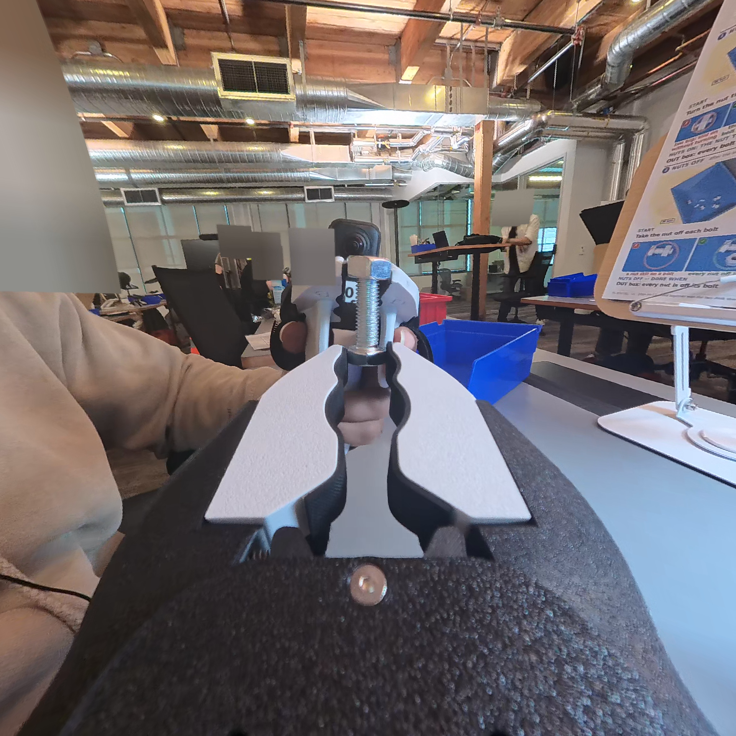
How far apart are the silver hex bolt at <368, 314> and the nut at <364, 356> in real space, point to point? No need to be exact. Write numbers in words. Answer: Seventeen millimetres
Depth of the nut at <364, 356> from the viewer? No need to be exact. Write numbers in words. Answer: One hundred twenty-seven millimetres
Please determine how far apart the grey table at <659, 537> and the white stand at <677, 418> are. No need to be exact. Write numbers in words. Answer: Two hundred fifty-four millimetres
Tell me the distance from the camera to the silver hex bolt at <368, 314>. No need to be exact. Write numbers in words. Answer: One hundred twenty-six millimetres
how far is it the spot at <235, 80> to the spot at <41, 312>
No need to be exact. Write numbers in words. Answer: Three thousand six hundred seventy-nine millimetres
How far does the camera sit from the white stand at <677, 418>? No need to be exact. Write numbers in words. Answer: Four hundred fifteen millimetres
